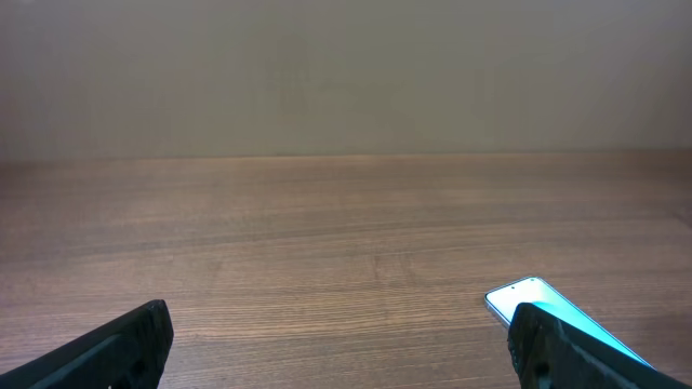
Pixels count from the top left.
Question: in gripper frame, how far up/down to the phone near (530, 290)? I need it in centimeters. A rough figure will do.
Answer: Down by 15 centimetres

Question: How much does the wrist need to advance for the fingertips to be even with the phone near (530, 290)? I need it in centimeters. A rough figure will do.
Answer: 19 centimetres

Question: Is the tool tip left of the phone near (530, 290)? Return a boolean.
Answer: True

